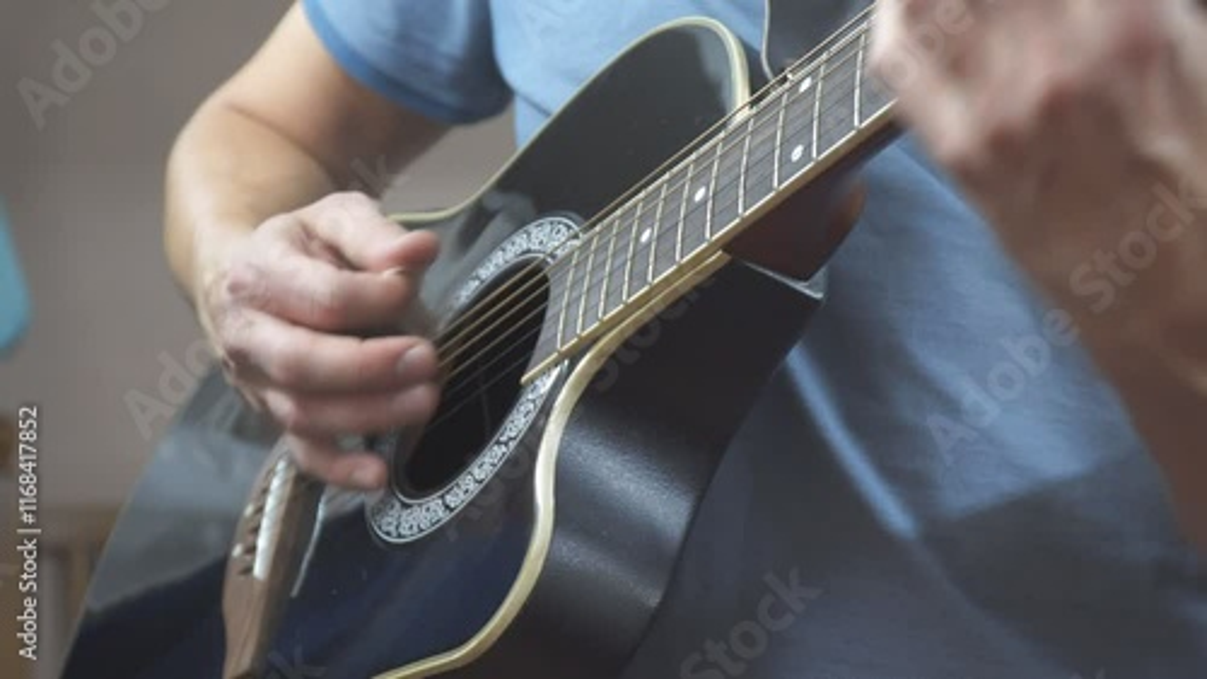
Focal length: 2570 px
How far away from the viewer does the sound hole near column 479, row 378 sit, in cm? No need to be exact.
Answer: 97 centimetres
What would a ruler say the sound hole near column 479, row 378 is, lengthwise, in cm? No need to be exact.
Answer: 10 centimetres
